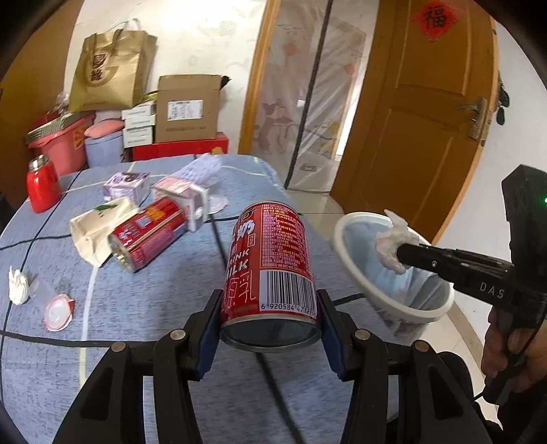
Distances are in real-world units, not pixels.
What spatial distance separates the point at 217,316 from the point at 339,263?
20.0cm

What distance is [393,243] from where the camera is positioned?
0.527 feet

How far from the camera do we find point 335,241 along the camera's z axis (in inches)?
11.36

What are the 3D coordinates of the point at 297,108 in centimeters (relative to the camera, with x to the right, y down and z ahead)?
(17.1, -83.3, 115.3)

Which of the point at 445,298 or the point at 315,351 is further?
the point at 445,298

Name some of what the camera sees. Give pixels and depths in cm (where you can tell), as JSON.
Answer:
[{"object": "blue checked tablecloth", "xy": [137, 307], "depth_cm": 15.8}, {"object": "red milk can", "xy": [272, 270], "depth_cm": 9.4}, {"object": "cream pouch", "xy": [96, 229], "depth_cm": 18.7}, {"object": "flattened carton", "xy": [185, 202], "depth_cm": 22.8}, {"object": "white waste bin", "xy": [345, 246]}, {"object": "red jar", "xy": [43, 186]}]

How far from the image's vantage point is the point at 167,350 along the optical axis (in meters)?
0.061

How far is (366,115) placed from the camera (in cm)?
112.5

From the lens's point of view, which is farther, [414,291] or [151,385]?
[414,291]

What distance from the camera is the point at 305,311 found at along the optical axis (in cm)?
8.5

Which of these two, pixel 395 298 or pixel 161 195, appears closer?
pixel 161 195

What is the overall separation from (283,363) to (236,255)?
102 mm

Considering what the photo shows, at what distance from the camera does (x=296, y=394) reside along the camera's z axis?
0.416 feet

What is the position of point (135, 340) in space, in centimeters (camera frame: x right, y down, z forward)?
(-11.2, 8.4, 13.3)

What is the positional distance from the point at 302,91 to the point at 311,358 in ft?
4.567

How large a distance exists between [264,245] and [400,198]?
1012 millimetres

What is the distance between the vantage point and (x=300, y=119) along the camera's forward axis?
1.210 meters

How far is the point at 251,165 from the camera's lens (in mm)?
465
